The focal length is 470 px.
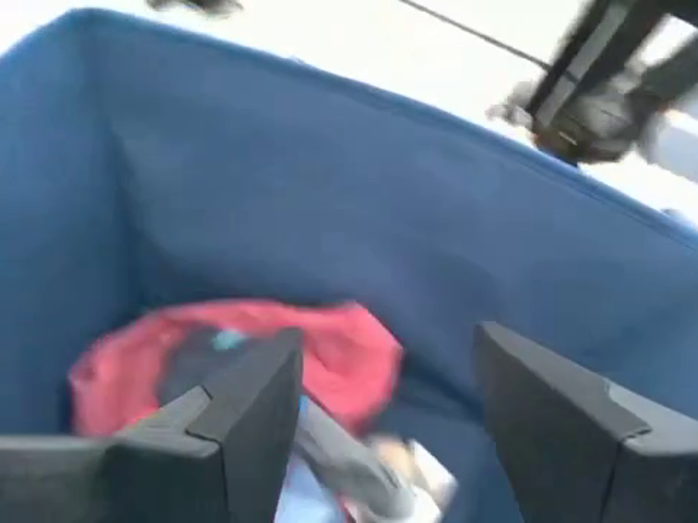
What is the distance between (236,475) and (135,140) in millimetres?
260

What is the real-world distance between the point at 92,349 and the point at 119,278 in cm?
5.4

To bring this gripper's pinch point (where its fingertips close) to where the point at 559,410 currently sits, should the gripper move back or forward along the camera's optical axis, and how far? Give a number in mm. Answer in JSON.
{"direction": "back", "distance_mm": 37}

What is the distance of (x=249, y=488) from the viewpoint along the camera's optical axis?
0.231 ft

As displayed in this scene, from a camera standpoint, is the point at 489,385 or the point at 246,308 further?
the point at 246,308

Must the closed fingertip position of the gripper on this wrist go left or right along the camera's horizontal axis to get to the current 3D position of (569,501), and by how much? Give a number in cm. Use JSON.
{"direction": "right", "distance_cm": 2.3}

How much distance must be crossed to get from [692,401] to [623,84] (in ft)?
1.188

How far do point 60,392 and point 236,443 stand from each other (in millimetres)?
320

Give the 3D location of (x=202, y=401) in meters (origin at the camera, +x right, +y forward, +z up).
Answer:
(-0.021, 0.068, -0.020)

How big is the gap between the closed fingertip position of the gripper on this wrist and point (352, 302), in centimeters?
24.6

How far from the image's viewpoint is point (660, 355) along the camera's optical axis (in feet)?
0.909

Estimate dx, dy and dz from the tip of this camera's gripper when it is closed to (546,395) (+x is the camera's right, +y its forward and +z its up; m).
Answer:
(0.022, -0.034, -0.002)

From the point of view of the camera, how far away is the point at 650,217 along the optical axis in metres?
0.251

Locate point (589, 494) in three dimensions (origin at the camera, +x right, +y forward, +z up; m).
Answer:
(0.034, 0.066, -0.033)

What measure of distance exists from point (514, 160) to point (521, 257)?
0.068 m

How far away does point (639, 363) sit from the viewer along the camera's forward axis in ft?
0.945

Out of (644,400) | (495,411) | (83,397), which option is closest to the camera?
(644,400)

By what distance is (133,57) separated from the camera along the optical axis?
0.241 m

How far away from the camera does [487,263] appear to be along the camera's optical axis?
0.305 meters

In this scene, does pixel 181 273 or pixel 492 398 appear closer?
pixel 492 398

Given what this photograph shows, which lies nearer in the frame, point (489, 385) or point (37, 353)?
point (489, 385)

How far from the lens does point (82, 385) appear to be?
1.018 feet

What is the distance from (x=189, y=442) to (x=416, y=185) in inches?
9.43

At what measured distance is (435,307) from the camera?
34.4 cm

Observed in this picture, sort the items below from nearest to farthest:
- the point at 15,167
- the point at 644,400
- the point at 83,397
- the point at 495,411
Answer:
1. the point at 644,400
2. the point at 495,411
3. the point at 15,167
4. the point at 83,397

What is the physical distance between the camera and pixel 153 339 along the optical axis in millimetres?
341

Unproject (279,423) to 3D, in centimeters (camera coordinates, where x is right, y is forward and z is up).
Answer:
(-1.3, 8.7, -3.0)
